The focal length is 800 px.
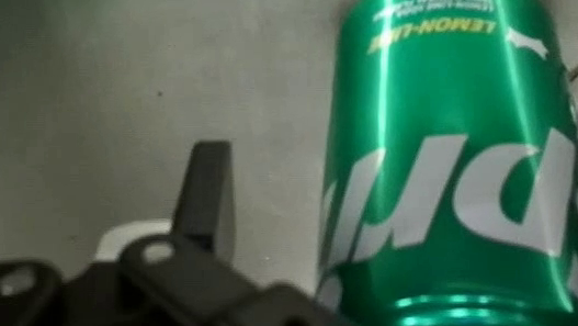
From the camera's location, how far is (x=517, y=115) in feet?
0.514

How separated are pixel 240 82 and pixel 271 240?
0.072 meters

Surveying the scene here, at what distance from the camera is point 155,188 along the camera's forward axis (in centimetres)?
24.5

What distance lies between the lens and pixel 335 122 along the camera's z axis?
181 mm

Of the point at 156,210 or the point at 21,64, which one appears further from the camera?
the point at 156,210

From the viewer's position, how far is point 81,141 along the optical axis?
0.665 feet

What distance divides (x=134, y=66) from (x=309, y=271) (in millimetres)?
112

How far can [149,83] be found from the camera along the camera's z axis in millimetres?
219

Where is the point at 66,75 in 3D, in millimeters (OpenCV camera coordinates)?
(-53, -21, 191)

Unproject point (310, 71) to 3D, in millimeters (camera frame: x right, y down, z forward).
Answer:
(6, -26, 223)

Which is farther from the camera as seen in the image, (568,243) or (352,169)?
(352,169)

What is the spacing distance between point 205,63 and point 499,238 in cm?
10.8

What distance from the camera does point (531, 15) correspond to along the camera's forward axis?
0.181m

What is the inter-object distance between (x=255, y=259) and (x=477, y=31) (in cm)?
14.1

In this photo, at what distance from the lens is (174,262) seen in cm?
11.2

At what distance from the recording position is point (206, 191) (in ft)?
0.452

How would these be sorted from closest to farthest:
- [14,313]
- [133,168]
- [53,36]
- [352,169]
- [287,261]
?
[14,313], [352,169], [53,36], [133,168], [287,261]

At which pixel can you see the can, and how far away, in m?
(438, 92), 0.161 m
